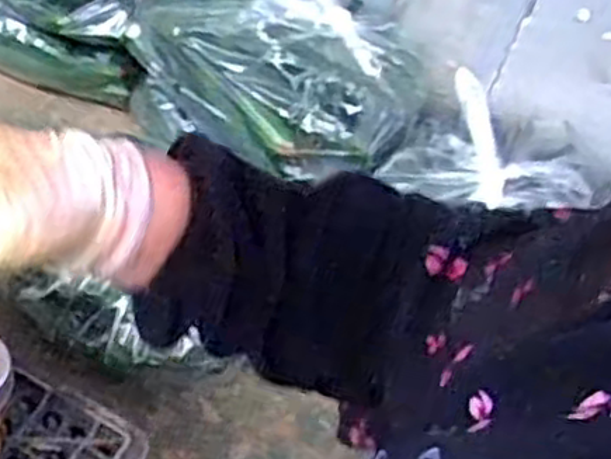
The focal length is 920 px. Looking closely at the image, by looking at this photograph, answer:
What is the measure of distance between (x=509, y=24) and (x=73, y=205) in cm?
95.2

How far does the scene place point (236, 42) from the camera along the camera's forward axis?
3.559ft

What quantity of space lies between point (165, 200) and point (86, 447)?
0.407 meters

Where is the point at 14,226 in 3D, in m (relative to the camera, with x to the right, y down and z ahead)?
(-0.107, -0.001, 0.325)

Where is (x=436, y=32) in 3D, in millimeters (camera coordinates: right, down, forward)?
(161, -251, 1232)

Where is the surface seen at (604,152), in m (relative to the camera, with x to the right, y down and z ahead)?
(0.365, -0.095, 1.230)

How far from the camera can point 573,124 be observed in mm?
1237

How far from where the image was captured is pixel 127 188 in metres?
0.378

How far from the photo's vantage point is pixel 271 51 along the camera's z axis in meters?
1.088

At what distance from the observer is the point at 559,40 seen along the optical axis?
119.5cm

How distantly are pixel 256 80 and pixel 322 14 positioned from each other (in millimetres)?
130

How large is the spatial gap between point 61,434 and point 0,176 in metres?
0.456

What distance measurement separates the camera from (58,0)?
46.80 inches

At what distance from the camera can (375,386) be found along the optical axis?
17.00 inches

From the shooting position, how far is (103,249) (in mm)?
382

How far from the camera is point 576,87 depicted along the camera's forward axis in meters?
1.219

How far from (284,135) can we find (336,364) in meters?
0.710
